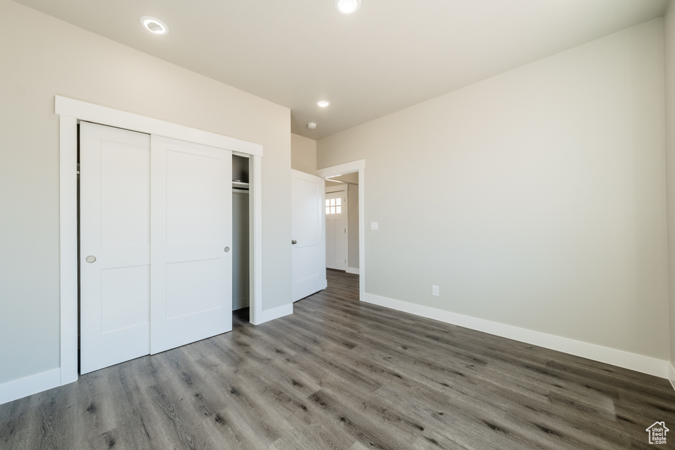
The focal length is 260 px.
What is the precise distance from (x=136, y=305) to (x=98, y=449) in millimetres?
1204

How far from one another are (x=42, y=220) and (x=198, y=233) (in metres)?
1.10

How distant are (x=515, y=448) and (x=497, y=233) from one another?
6.48ft

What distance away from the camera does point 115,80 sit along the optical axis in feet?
7.38

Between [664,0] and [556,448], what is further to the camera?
[664,0]

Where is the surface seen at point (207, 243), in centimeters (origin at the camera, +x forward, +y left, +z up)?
(280, 141, -20)

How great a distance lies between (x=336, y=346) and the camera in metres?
2.61

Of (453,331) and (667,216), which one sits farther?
(453,331)

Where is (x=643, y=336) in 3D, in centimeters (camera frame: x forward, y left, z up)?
(212, -249, -91)

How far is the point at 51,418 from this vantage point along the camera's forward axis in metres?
1.66

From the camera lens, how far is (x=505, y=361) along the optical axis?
2287mm

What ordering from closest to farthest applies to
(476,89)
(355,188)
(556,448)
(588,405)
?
(556,448) → (588,405) → (476,89) → (355,188)

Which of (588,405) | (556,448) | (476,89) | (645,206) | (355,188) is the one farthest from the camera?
(355,188)

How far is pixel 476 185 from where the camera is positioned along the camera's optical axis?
9.76ft

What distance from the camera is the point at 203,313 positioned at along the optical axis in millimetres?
2791

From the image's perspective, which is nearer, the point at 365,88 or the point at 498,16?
the point at 498,16

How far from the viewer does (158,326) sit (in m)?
2.49

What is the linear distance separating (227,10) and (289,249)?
2514 mm

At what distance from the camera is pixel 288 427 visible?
5.17 ft

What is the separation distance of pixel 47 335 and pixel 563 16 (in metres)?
4.64

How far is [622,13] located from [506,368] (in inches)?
115

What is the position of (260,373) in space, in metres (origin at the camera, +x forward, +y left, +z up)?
(2.15, 0.64, -1.22)

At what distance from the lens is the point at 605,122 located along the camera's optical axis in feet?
7.39
